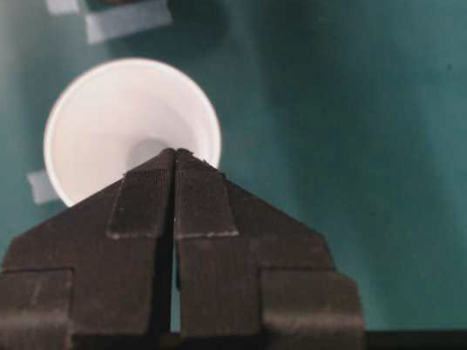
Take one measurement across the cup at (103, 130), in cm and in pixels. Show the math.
Real size ~ 7.7 cm
Edge pixels: (44, 146), (210, 102)
Size in pixels = sqrt((210 - 44)**2 + (146 - 102)**2) = 172 px
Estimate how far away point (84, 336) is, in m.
0.078
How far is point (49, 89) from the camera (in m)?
0.338
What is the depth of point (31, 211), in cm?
32.6
